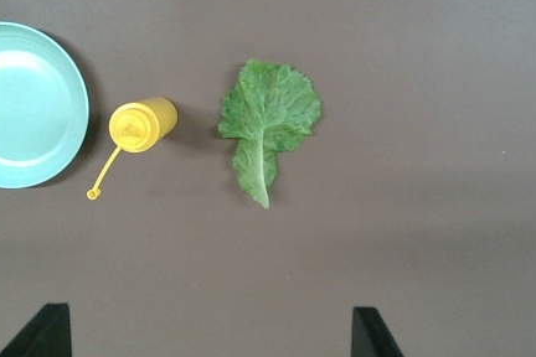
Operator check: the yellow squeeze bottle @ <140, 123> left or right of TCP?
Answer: left
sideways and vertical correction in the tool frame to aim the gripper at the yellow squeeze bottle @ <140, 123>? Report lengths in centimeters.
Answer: left 8.5 cm; up 4.5 cm
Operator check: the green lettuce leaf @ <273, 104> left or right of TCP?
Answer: right
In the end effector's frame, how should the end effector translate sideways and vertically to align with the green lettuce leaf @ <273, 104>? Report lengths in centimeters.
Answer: right 4.6 cm; up 5.8 cm
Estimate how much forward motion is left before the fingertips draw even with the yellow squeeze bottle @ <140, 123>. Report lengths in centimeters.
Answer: 28.7 cm
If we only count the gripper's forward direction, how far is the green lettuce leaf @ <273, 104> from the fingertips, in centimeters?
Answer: 41.9 cm
